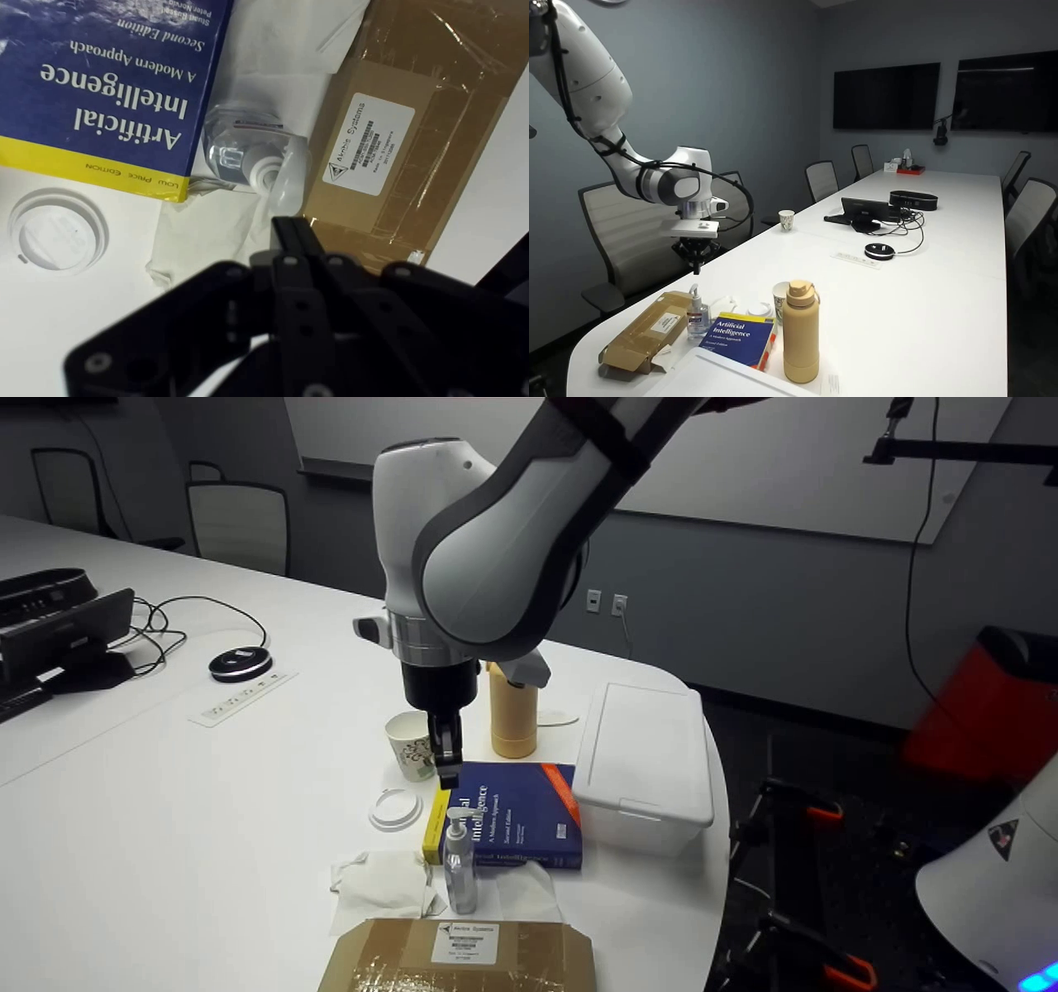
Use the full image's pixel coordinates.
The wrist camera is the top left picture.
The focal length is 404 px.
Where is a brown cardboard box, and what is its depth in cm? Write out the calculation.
Position in the image: (404, 160)
Opposite edges: (337, 74), (483, 148)
Span in the image = sqrt((483 - 337)^2 + (148 - 74)^2) = 164 px
Physical span: about 13.5 cm
Depth = focal length * physical span / span in the image = 404 * 13.5 / 164 = 33.3 cm
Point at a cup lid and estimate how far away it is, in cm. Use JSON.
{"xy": [58, 231], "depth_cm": 37.6}
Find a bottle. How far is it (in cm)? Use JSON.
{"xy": [225, 151], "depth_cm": 27.8}
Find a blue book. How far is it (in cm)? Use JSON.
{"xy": [79, 93], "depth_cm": 30.4}
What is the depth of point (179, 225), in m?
0.392
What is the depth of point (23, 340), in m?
0.436
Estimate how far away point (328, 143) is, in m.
0.340
